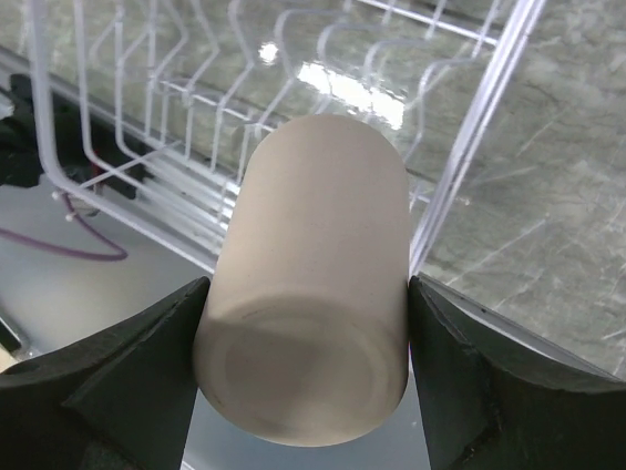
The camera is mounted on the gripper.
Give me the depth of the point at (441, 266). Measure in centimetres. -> I'd say 35.5 centimetres.
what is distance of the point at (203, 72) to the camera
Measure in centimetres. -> I'd estimate 38.9 centimetres.
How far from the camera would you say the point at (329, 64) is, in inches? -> Somewhere near 13.1 inches.
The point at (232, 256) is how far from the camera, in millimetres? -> 127 millimetres or so.
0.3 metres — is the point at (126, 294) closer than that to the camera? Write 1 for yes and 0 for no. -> 0
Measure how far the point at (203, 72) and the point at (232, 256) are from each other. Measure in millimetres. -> Straight line: 311 millimetres.
